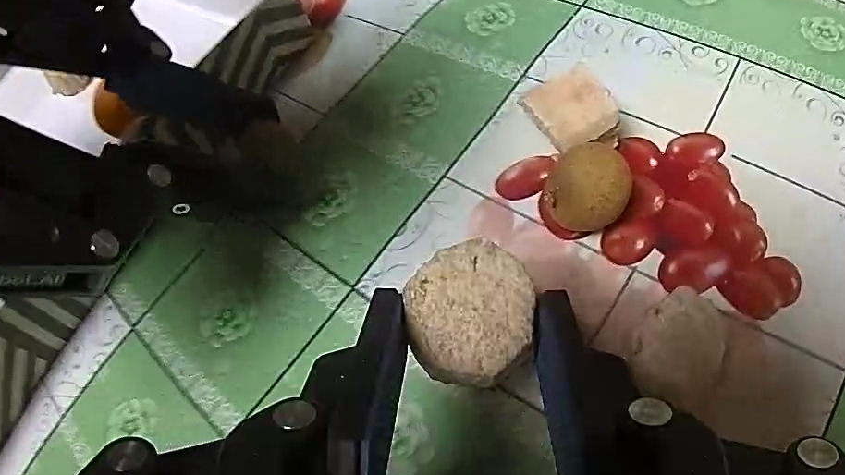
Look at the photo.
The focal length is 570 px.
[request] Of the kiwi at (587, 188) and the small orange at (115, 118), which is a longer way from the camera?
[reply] small orange
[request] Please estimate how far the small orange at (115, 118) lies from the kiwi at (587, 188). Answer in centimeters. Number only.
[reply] 18.4
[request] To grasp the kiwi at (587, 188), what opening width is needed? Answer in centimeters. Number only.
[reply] 2.2
